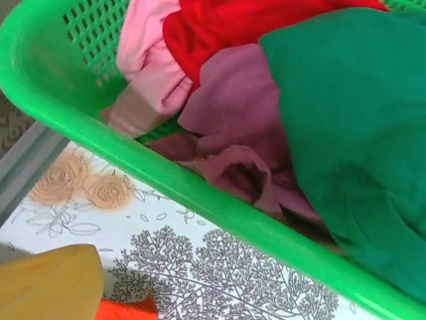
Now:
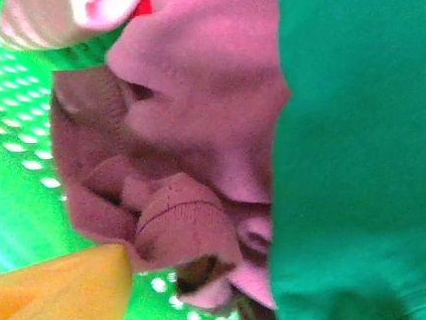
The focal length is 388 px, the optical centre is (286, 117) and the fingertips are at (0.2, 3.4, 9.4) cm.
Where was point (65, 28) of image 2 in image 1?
[150, 118]
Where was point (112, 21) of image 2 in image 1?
[175, 107]
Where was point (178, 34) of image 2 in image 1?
[217, 89]
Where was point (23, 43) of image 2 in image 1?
[126, 135]
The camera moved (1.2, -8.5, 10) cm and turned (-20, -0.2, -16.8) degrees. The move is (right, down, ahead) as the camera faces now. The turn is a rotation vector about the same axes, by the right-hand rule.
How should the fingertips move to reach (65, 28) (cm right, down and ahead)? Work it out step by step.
Match in image 1: (150, 118)
Lens distortion: small
Corrected for the turn = (150, 118) rotated by (20, 0.2, 16.8) degrees = (167, -65)
Disparity in x = 167 - 65 = 102 px
Pixels from centre = 167 - 286 = -119 px
Depth = (focal length · move right - pixels from centre · move ahead) / disparity = (388 · 1.2 - (-119) · 10) / 102 = (465.6 - (-1190)) / 102 = 1655.6 / 102 = 16.2 cm
Right of the camera = (x - centre x) · depth / focal length = (65 - 286) · 16.2 / 388 = -9.2 cm
Down from the camera = (y - centre y) · depth / focal length = (28 - 117) · 16.2 / 388 = -3.7 cm
From the fingertips = (right, down, depth) - fingertips = (-9.2, -3.7, 16.2) - (0.2, 3.4, 9.4) = (-9.4, -7.1, 6.8) cm
Between the fingers? no
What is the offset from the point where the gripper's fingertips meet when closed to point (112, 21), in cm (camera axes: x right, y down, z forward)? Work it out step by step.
Match in image 1: (175, 107)
Lens distortion: small
Corrected for the turn = (175, 107) rotated by (20, 0.2, 16.8) degrees = (196, -69)
Disparity in y = -69 - 21 = -90 px
Pixels from centre = -69 - 117 = -186 px
Depth = (focal length · move down - pixels from centre · move ahead) / disparity = (388 · (-8.5) - (-186) · 10) / (-90) = (-3298 - (-1860)) / (-90) = -1438 / (-90) = 16.0 cm
Right of the camera = (x - centre x) · depth / focal length = (112 - 286) · 16.0 / 388 = -7.2 cm
Down from the camera = (y - centre y) · depth / focal length = (21 - 117) · 16.0 / 388 = -4.0 cm
From the fingertips = (right, down, depth) - fingertips = (-7.2, -4.0, 16.0) - (0.2, 3.4, 9.4) = (-7.4, -7.4, 6.6) cm
Between the fingers? no
